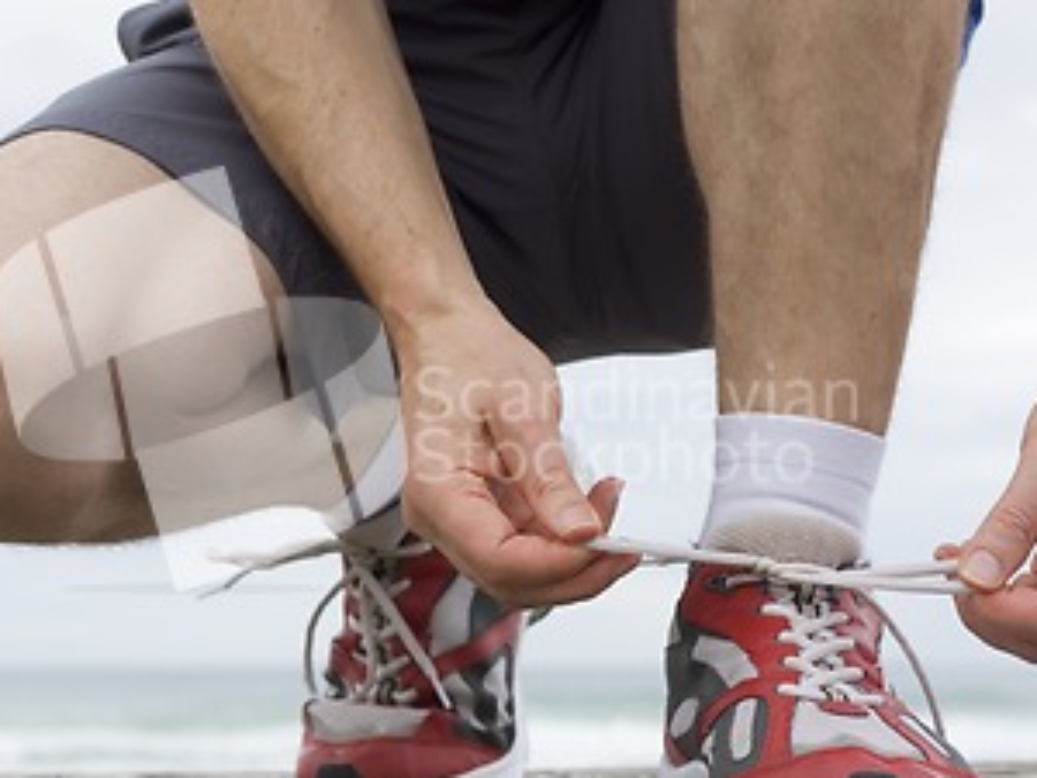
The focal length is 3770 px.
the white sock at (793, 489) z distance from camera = 1.73 m.
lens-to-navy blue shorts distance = 2.02 m.
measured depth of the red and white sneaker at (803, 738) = 1.67 m.
